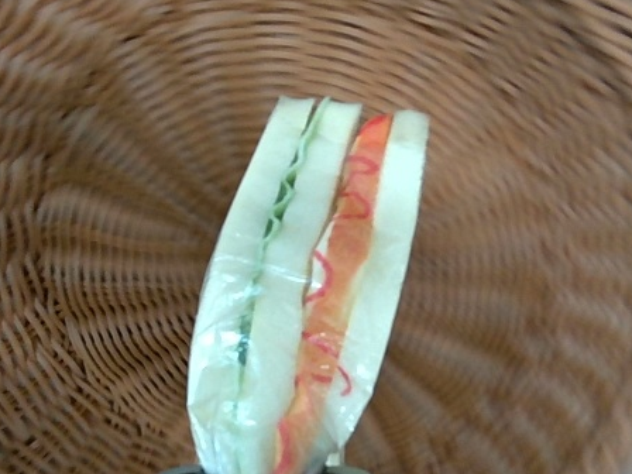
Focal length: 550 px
> camera to the surface at [147, 178] distance pls
Approximately 229 millimetres.
> How far does the sandwich @ [305, 330] lie from the point of view of this shot?
Roughly 128 millimetres from the viewpoint.
> Give the depth of the basket @ [44, 246] relative to the camera.
Depth: 239 millimetres.
> I'm trying to figure out if the surface at [583, 336] or the surface at [227, 322] is closer to the camera. Which?
It's the surface at [227, 322].
